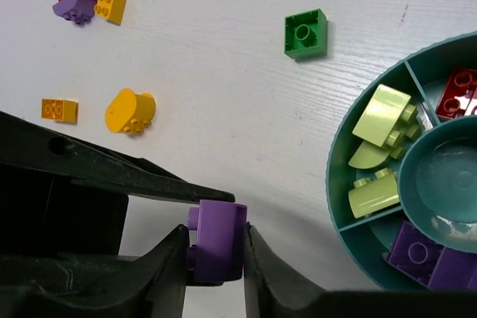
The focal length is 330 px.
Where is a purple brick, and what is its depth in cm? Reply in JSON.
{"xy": [215, 257], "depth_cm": 13.5}
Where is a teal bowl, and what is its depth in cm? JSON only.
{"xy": [414, 78], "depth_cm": 17.3}
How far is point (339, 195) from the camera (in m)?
0.214
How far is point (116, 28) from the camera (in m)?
0.440
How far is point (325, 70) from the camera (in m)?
0.293
